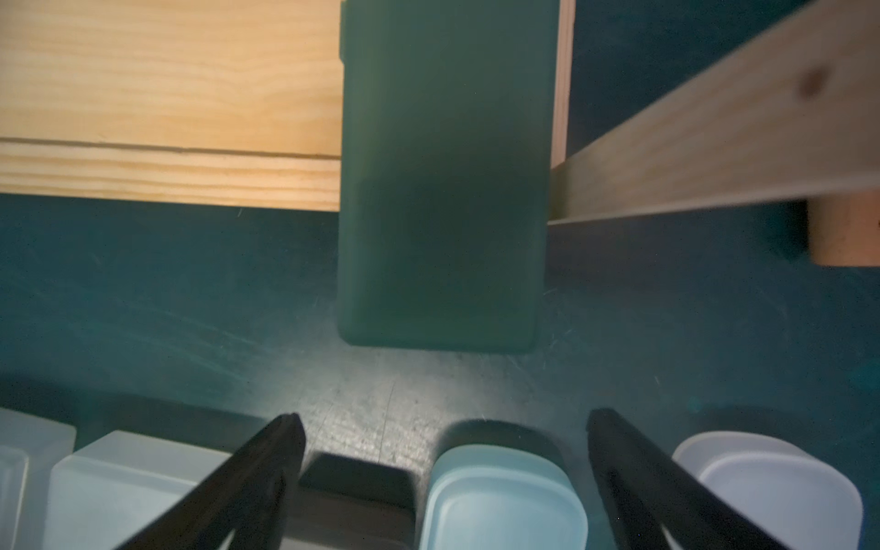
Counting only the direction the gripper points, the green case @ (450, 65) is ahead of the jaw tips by 0.053 metres.
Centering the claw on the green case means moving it 0.003 metres to the right and 0.096 metres up.
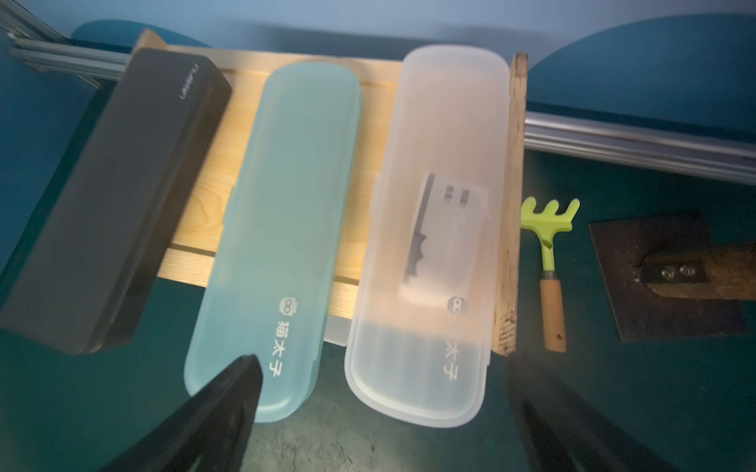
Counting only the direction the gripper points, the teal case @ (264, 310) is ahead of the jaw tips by 0.057 metres.
